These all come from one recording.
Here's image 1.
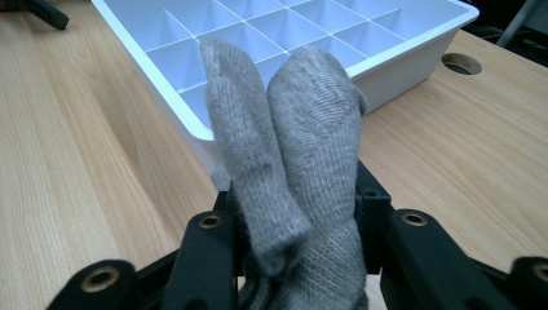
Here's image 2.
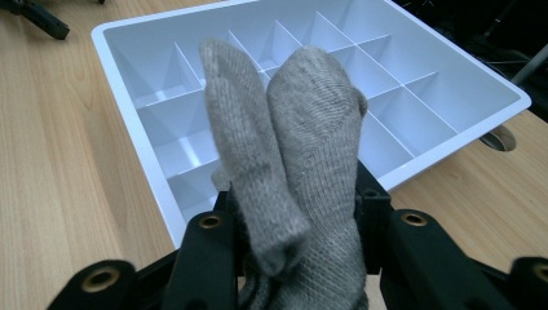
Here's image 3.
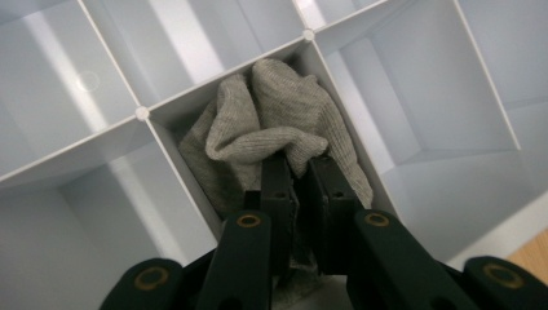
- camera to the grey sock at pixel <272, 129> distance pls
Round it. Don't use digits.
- three inches
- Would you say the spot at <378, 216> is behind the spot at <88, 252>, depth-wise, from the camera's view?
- no
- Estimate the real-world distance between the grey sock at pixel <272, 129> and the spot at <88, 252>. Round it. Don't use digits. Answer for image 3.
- four inches
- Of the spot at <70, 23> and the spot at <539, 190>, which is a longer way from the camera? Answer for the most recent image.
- the spot at <70, 23>
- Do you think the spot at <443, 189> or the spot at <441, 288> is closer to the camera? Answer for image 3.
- the spot at <441, 288>
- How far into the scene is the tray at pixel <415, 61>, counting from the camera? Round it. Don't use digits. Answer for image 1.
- eleven inches
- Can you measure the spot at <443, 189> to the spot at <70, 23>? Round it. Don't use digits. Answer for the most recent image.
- seven inches
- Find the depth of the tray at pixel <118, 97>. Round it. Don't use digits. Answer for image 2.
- eight inches
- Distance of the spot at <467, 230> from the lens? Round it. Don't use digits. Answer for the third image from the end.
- eight inches
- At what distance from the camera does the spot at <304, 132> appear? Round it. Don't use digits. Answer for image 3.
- three inches
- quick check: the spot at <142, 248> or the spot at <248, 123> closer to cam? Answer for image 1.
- the spot at <248, 123>
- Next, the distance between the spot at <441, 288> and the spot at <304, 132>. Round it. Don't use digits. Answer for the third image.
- two inches
